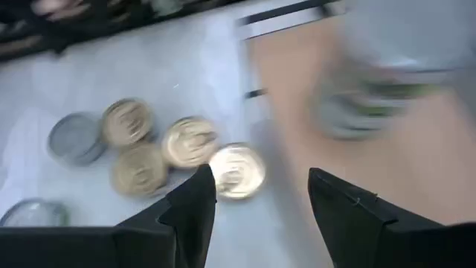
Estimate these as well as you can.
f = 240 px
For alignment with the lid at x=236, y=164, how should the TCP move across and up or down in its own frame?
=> 1.9 cm to the left, then 11.3 cm down
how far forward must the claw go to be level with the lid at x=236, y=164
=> 23.1 cm
